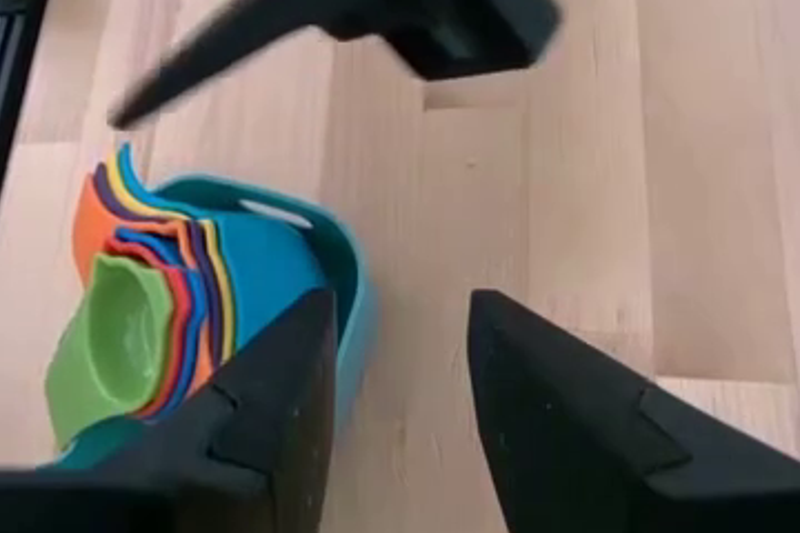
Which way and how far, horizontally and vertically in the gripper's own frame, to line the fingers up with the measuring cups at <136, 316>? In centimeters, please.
It's 8.4 cm left and 8.3 cm down.

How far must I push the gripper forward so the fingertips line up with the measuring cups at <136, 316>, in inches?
I'd say 5.4 in.

